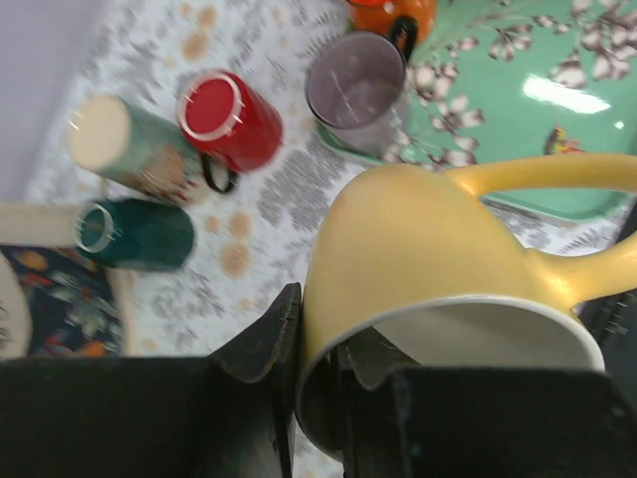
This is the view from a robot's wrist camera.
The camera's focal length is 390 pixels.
| range to the point at (289, 408) (cm) | 8.8 |
| the point at (36, 181) z-depth (cm) | 57.3 |
| distance between the point at (36, 181) and the point at (39, 43) (cm) | 19.1 |
| camera depth of the point at (44, 122) (cm) | 56.6 |
| the point at (289, 408)–the point at (44, 122) distance (cm) | 65.9 |
| estimated depth of the point at (25, 322) (cm) | 34.0 |
| nearer of the point at (259, 139) and the point at (39, 43) | point at (259, 139) |
